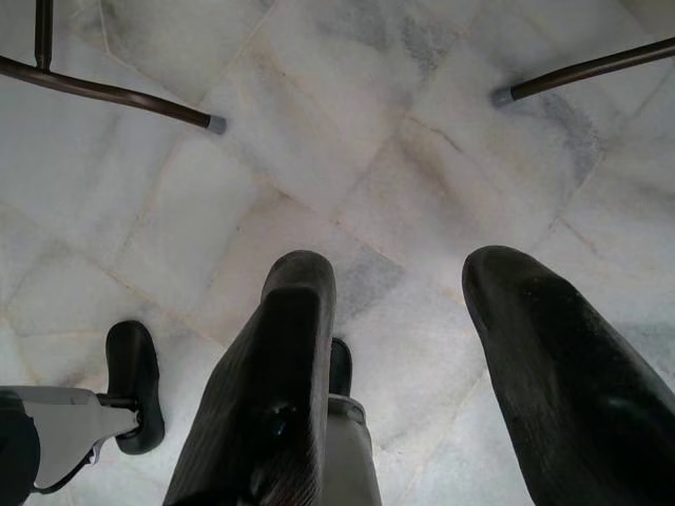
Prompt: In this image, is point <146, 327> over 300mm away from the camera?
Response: yes

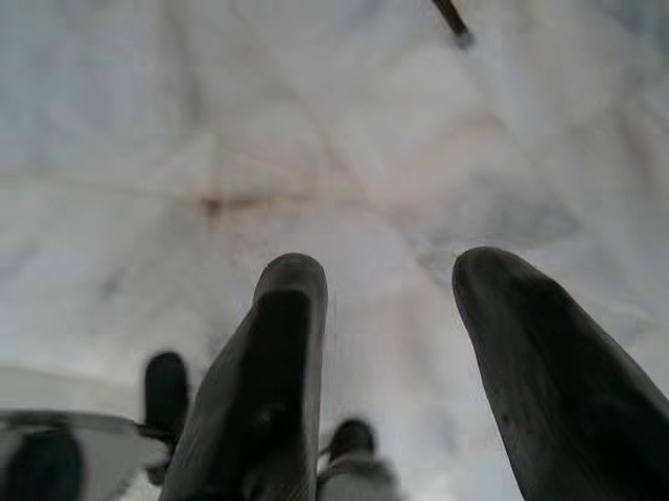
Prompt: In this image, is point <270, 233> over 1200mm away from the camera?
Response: no

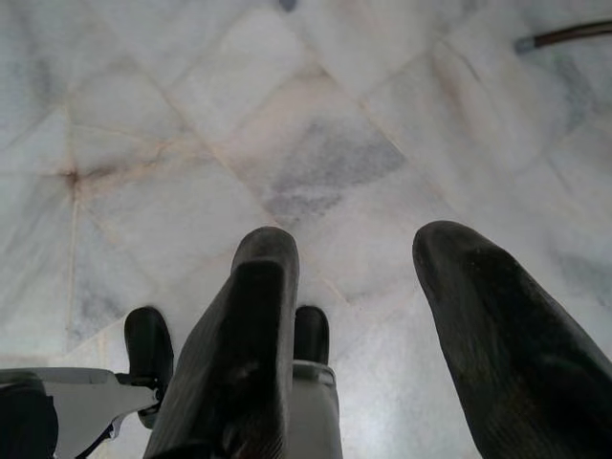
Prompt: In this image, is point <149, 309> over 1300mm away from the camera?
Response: no

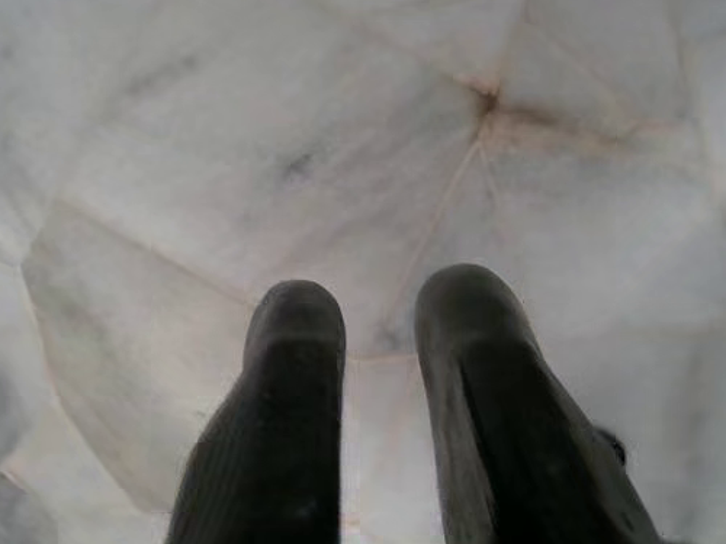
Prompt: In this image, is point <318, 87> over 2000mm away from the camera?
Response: no

